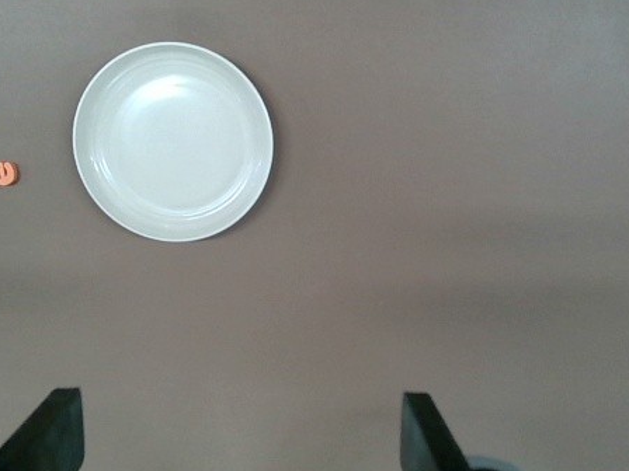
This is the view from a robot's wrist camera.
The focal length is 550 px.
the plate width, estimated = 20 cm
